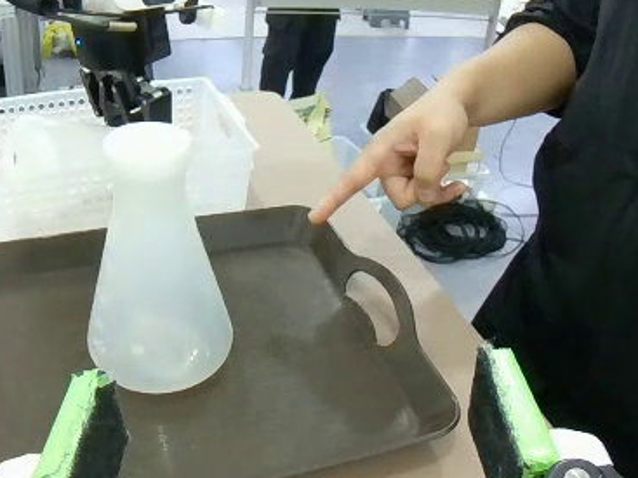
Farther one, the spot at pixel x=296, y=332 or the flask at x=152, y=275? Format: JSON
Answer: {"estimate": "spot at pixel x=296, y=332"}
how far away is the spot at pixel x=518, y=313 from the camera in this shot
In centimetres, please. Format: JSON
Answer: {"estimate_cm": 59.7}
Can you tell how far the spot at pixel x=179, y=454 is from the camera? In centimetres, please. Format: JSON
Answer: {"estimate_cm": 39.8}
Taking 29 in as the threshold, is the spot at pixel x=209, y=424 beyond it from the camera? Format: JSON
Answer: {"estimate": false}
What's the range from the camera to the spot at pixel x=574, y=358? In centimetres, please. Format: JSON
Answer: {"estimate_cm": 52.6}
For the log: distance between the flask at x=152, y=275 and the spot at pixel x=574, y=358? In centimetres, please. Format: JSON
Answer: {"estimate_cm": 36.5}
